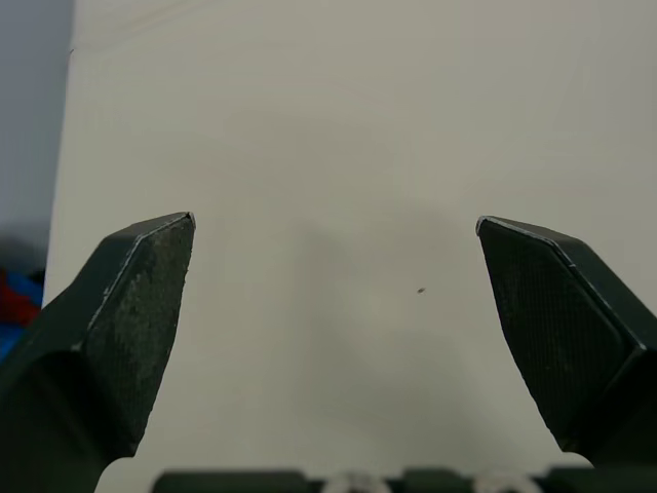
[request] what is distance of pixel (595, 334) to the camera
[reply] Its depth is about 6.1 cm.
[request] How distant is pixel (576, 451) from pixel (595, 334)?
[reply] That's roughly 2.2 cm.
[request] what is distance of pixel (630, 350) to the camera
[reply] The depth is 5.6 cm.
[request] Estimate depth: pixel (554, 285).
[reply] Maybe 7.0 cm.
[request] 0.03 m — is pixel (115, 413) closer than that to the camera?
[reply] No
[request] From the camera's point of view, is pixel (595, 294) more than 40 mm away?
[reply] Yes
